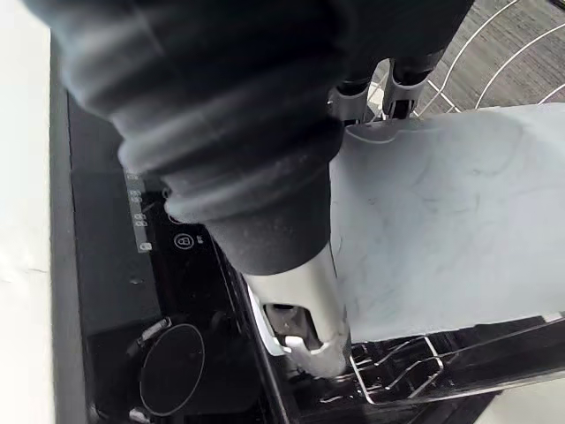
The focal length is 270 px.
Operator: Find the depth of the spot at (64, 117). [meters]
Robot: 0.218 metres
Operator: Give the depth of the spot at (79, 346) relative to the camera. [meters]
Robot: 0.153 metres
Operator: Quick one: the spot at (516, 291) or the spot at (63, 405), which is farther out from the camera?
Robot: the spot at (63, 405)
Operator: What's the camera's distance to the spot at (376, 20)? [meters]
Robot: 0.060 metres
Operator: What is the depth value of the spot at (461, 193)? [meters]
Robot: 0.094 metres
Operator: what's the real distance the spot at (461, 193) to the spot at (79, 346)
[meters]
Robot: 0.205 metres
